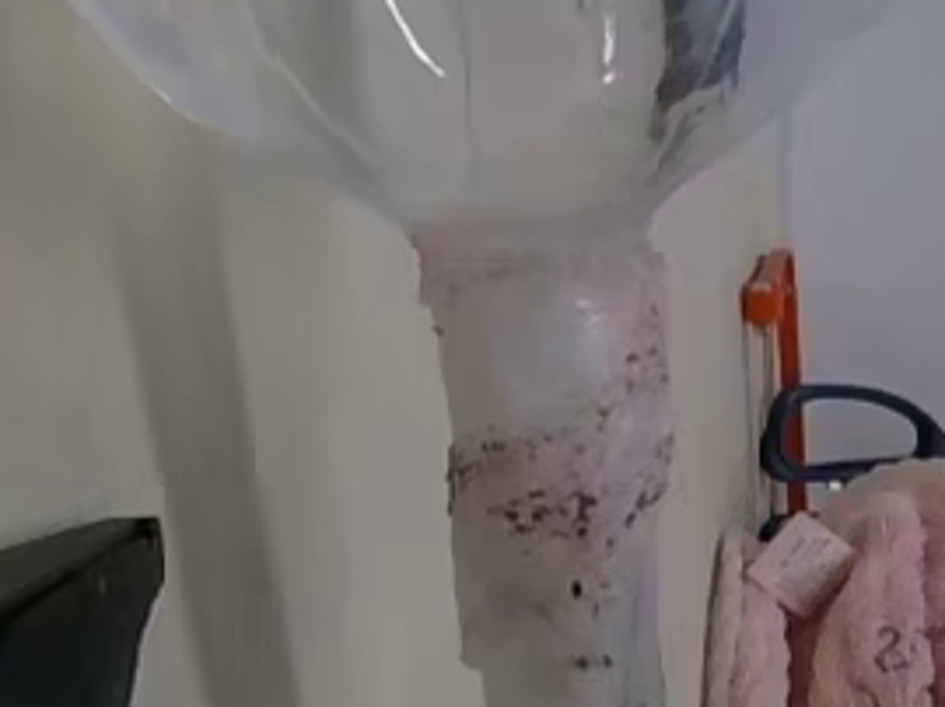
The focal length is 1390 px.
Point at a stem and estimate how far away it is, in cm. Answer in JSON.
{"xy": [551, 334], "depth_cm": 9.1}
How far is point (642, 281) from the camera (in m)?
0.095
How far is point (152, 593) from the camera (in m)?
0.111
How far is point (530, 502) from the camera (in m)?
0.095
